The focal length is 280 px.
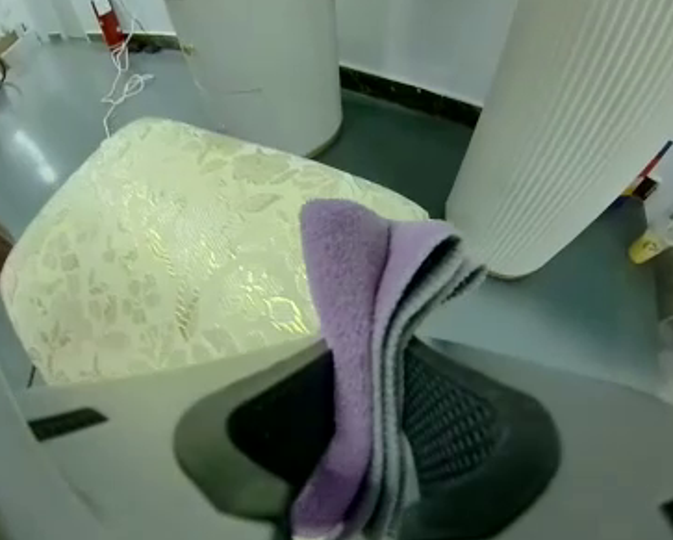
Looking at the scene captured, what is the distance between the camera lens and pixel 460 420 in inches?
2.88

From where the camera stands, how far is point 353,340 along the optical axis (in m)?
0.099

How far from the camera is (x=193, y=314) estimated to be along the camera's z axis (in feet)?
0.506

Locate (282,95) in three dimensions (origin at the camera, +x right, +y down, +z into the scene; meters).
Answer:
(-0.131, -0.385, 0.547)

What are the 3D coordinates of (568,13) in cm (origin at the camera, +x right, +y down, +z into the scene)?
(23.3, -24.2, 14.6)

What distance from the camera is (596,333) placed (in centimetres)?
51.5

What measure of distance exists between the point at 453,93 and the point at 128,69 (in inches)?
70.10

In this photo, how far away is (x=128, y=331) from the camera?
0.151m

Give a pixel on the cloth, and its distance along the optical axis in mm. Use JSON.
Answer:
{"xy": [371, 325], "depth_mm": 100}

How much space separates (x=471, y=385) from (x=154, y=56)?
6.654ft

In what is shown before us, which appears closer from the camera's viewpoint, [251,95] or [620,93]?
[620,93]

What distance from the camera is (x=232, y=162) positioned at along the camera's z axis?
0.660 ft

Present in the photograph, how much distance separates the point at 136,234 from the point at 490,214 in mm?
503

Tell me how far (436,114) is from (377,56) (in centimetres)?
28.4

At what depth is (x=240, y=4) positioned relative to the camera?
341 millimetres

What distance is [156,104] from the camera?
995 mm

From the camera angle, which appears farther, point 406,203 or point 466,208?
point 466,208

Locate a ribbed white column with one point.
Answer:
(616, 28)

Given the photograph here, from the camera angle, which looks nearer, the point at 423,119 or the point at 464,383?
the point at 464,383
